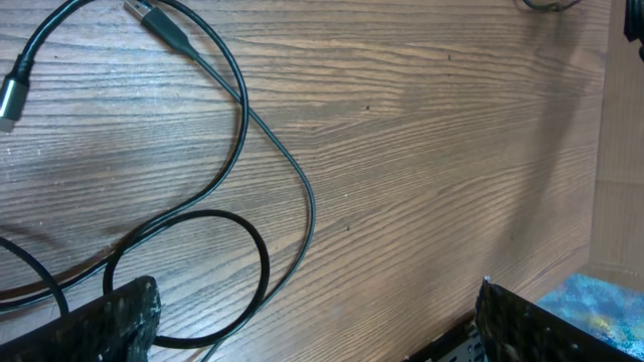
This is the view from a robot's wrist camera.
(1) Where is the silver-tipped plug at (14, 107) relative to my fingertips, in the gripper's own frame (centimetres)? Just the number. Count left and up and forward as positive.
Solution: 16.9, 3.0, 10.7
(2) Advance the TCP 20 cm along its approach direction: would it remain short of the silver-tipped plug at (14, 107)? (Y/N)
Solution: N
